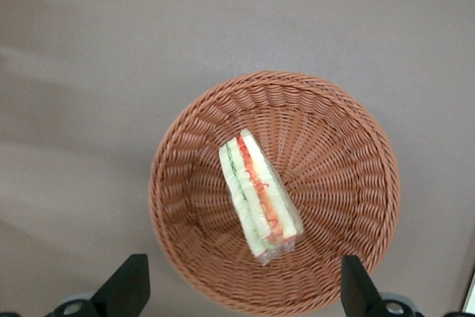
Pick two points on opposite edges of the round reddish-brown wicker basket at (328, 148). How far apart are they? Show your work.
Physical span ≈ 28.9 cm
Opposite edges: (179, 271), (368, 114)
Apparent span = √((368 - 179)² + (271 - 114)²) = 246 px
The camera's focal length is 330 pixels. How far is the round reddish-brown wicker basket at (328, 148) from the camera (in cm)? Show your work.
Depth = focal length × physical span / apparent span = 330 × 28.9 / 246 = 38.8 cm
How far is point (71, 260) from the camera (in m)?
0.444
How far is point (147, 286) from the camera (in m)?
0.150
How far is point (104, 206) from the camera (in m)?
0.436
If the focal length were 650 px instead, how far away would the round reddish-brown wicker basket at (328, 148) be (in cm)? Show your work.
Depth = focal length × physical span / apparent span = 650 × 28.9 / 246 = 76.4 cm
